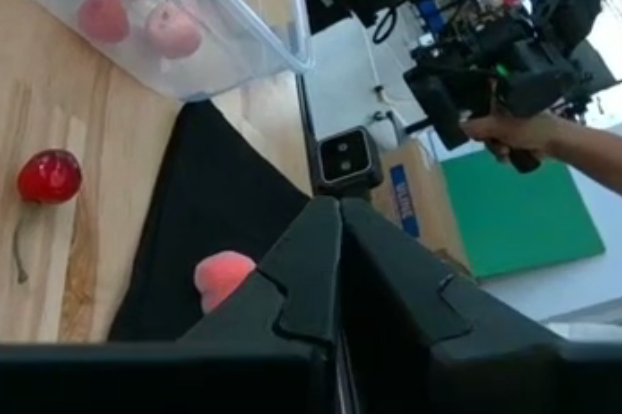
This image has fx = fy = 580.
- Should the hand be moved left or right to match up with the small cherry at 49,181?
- From the hand's current position, the small cherry at 49,181 is to the left.
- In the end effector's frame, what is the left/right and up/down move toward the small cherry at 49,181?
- The sideways and vertical offset from the gripper's axis to the small cherry at 49,181 is 103mm left and 39mm down.
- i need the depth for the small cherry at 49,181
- The small cherry at 49,181 has a depth from the camera of 220mm.
